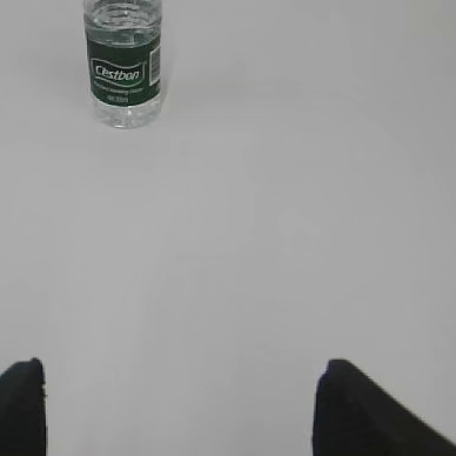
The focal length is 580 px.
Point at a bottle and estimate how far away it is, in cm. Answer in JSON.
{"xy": [123, 62], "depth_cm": 44.3}
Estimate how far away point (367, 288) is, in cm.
40.8
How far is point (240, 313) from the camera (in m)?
0.39
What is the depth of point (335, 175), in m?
0.47
